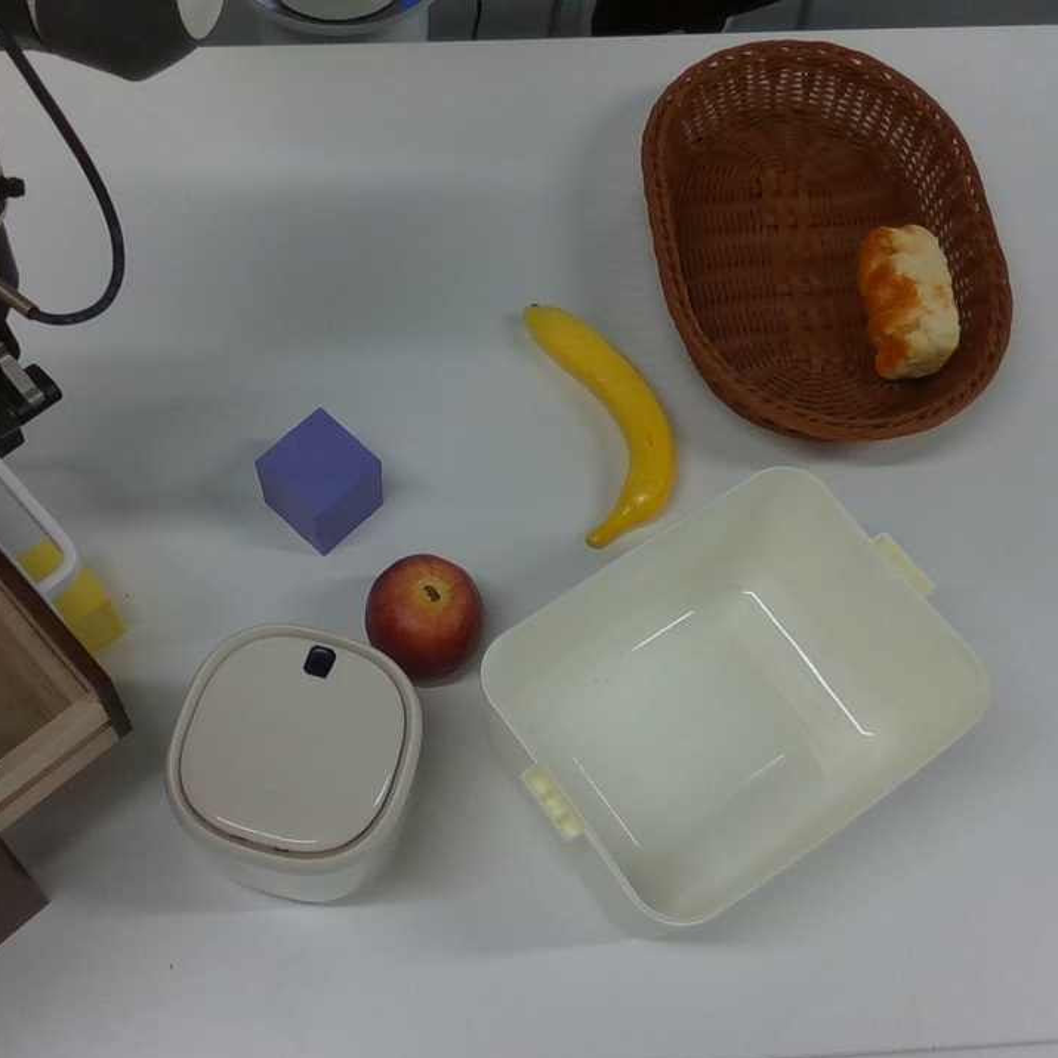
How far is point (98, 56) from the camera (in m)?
0.582
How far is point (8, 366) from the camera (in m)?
0.682
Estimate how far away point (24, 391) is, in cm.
68.5
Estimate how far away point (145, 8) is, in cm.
55.6
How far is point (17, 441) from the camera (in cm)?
76.9
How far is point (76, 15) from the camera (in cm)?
55.9
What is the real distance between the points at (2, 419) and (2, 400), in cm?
2.0
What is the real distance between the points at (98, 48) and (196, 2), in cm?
4.7
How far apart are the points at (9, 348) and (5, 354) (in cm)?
0.4
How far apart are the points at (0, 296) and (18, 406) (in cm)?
5.8
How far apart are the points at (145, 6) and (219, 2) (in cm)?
4.4
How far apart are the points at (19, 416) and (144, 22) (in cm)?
21.9
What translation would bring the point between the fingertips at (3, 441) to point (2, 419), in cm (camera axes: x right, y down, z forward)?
2.4, -0.7, -7.3
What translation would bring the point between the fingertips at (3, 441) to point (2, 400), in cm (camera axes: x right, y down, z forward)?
2.9, -1.5, -9.0
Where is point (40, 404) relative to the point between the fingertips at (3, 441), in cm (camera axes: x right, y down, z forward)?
5.0, -1.3, -9.3
